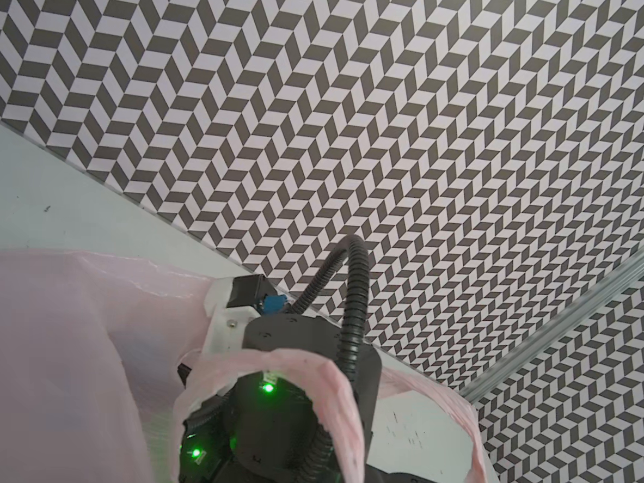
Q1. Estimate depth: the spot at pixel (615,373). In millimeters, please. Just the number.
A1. 692

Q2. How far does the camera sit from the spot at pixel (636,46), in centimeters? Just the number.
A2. 53.7

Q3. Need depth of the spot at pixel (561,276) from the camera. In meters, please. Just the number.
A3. 0.759

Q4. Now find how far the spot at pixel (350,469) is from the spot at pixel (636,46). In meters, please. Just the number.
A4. 0.719

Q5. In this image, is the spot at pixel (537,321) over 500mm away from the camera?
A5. Yes

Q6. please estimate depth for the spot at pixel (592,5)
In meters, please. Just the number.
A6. 0.508

